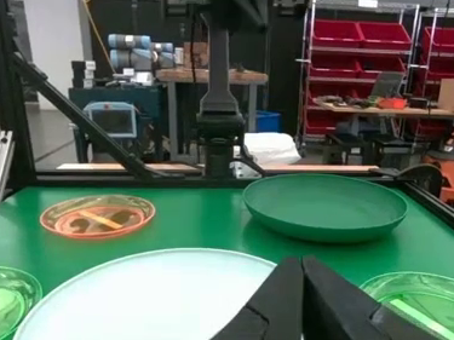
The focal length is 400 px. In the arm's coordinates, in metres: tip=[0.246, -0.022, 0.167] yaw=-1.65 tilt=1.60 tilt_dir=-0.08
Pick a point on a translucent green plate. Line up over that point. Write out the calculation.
Translucent green plate: pixel (447, 305)
Going straight down, the gripper lands: below the picture
Offset right in the picture ≈ 0.187 m
Offset up in the picture ≈ 0.254 m
Picture right, in the arm's axes = (cos(yaw), sin(yaw)) = (cos(-1.65), sin(-1.65)) = (-0.079, -0.997)
Picture up, in the arm's axes = (-sin(yaw), cos(yaw)) = (0.997, -0.079)
Move = offset right × picture right + offset up × picture up = 0.187 × (-0.079, -0.997) + 0.254 × (0.997, -0.079) = (0.238, -0.207) m
Goal = tip + move = (0.246, -0.022) + (0.238, -0.207) = (0.484, -0.229) m
Distance to move = √(0.238² + (-0.207)²) = 0.315 m
Lined up to begin with (within 0.02 m)? 0.315 ≥ 0.02, so no
